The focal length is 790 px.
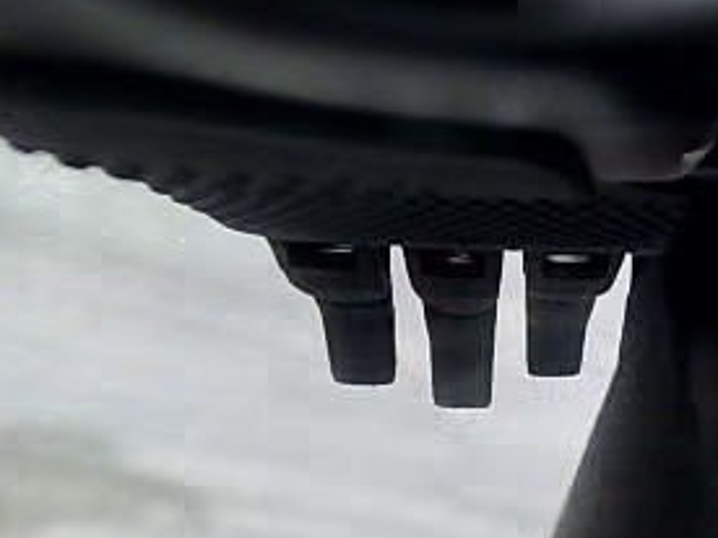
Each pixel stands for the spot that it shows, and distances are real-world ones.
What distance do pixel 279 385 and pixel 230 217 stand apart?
0.573 meters

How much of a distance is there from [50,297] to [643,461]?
2.019 ft

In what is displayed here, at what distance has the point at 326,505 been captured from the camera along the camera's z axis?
2.048 feet

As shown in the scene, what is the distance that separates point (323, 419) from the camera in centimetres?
64.9

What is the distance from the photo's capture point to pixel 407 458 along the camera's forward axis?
2.150ft

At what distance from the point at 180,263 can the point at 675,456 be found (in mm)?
624

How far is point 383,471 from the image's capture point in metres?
0.645

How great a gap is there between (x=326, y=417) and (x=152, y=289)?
0.158m

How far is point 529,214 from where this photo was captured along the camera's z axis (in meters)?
0.073

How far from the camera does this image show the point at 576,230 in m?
0.075

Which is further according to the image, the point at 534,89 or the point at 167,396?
the point at 167,396

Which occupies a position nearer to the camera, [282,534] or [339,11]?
[339,11]

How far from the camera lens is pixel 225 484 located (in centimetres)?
61.2

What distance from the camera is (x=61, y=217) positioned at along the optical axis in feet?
2.164

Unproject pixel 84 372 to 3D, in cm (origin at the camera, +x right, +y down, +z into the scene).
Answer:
(-18.8, 7.7, 62.1)

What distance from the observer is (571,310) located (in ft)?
0.444

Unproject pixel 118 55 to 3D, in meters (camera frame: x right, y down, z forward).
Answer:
(-0.015, -0.014, 0.063)

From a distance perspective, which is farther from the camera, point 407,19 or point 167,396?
point 167,396

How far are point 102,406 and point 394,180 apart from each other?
22.96 inches

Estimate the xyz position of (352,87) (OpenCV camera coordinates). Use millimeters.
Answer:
(0, -13, 60)
